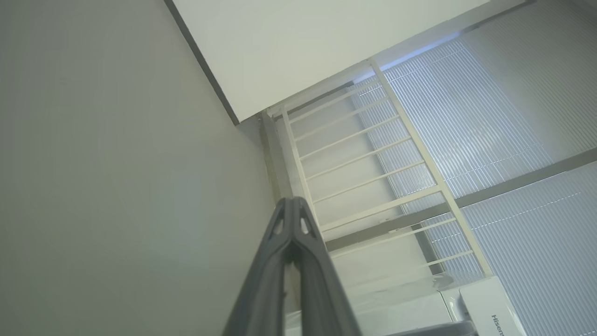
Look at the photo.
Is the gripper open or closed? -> The gripper looks closed, with its finger tips together.
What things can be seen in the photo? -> There is a grey gripper, a white rack with bars, windows with blinds, a plain grey surface, a large white panel and part of a white appliance.
How far is the point at (477,232) from me, looking through this camera (metres)? Digits only. -> 1.1
In this image, which is closer: the point at (293,171) or the point at (494,246)? -> point at (494,246)
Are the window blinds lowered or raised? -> The blinds are lowered over the windows.
how far away is the white appliance at (489,303) from the camera in this shot
In metres, please. Digits only. -> 0.4
What distance is the point at (442,49) from the camera at (metres)? Digits only. -> 1.5
